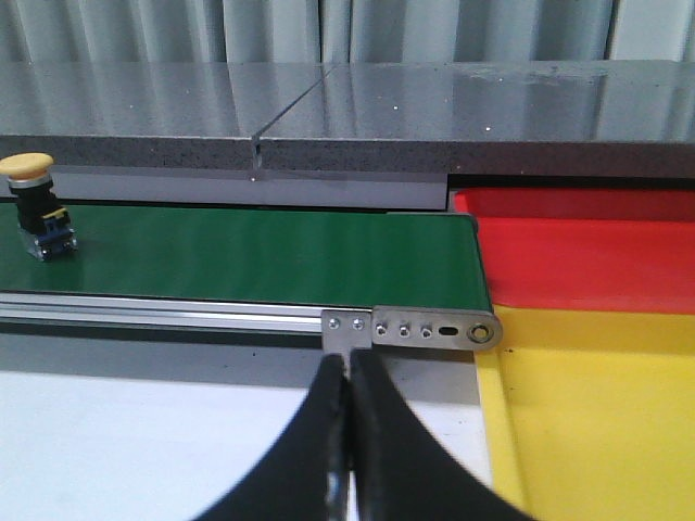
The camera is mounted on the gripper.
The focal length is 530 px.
Q1. What is the two-direction offset between the gripper axis and the yellow tray seen at (597, 424) in centimetres? No need to be exact.
A1. 15 cm right, then 15 cm down

Q2. Please report the distance between the fingertips and the metal bracket seen at (413, 327). Measure in centimetres. No need to be exact.
A2. Approx. 23 cm

Q3. Is the gripper going to be short of the yellow tray seen at (597, 424) even after moving 40 cm in the direction it points?
A3. No

